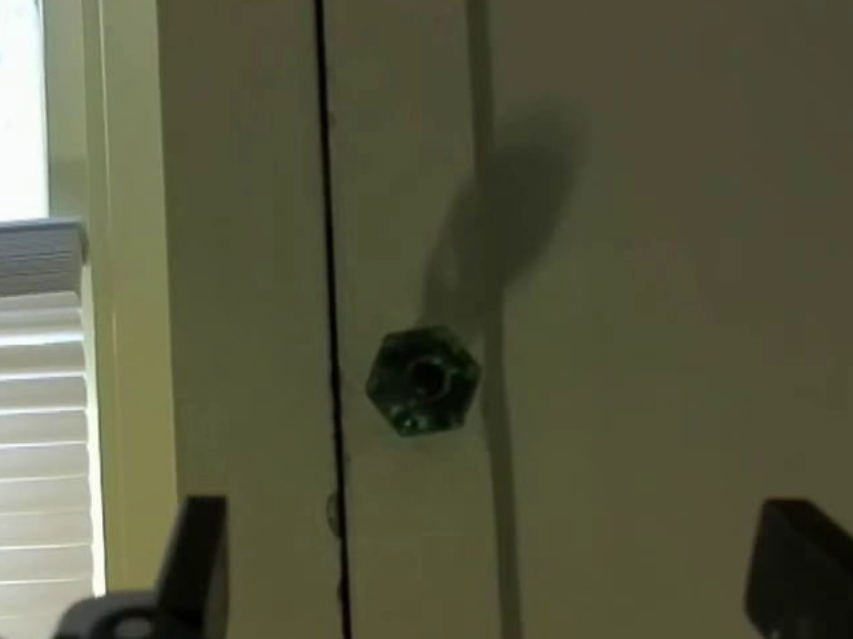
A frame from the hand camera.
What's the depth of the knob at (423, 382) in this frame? approximately 25.5 centimeters
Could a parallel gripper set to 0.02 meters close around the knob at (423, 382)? no
